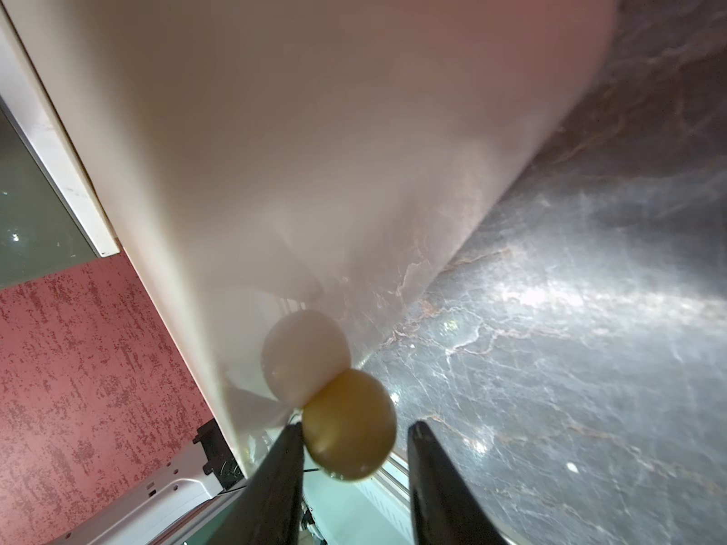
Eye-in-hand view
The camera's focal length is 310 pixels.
**Question:** For the log: distance between point (154, 528) and point (53, 518), in centimetres? Round it.
**Answer:** about 42 centimetres

**Question:** Point (638, 285) to point (144, 497), how far, in centimetres? Round it.
**Answer:** about 52 centimetres

**Question:** Tell me how far into the scene point (650, 466) sits, measured from the camera. In centimetres, please. Round it.
**Answer:** about 13 centimetres

**Question:** Could you estimate how far point (144, 497) is from the camera, in centimetres? Round it.
**Answer:** about 37 centimetres

**Question:** Can you estimate how far point (674, 285) is from point (68, 513), in centimetres? Round it.
**Answer:** about 92 centimetres

**Question:** Depth comparison between point (53, 518) and point (674, 285): which is farther?
**Answer:** point (53, 518)

**Question:** In terms of depth, which comes first from the camera: point (154, 528) or point (68, 513)?
**Answer:** point (154, 528)

